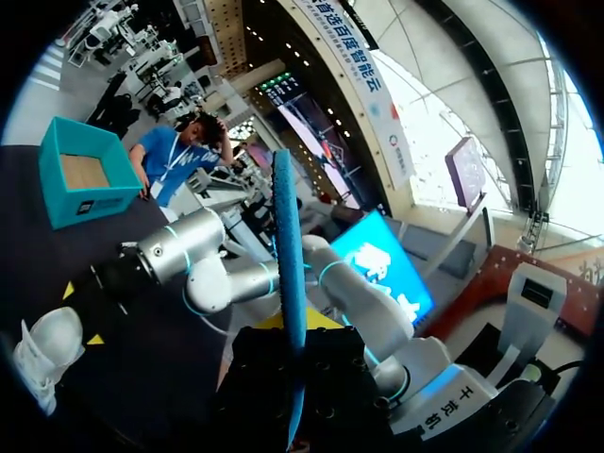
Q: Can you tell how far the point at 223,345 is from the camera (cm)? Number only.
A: 63.2
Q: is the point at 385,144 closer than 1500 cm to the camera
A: Yep.
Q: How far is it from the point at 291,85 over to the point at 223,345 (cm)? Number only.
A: 872.4
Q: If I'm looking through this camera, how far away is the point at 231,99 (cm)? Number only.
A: 647.7
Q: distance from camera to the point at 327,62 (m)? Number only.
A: 4.918
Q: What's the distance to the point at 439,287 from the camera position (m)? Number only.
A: 2.139
